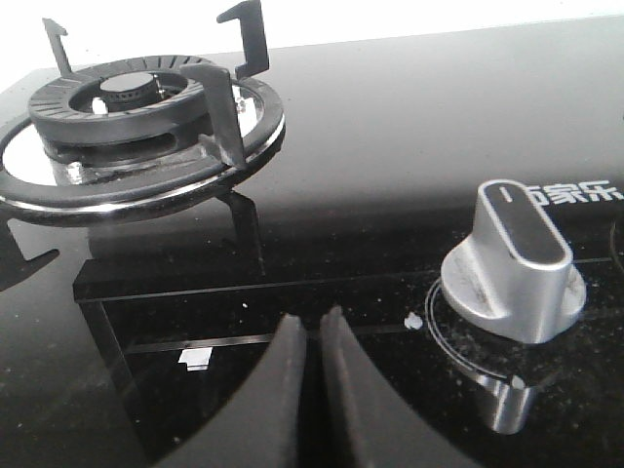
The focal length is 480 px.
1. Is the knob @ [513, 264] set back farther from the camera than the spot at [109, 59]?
no
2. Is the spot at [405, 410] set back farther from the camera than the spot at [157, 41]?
no
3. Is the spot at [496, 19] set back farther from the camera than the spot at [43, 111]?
yes
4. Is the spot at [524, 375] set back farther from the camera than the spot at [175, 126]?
no
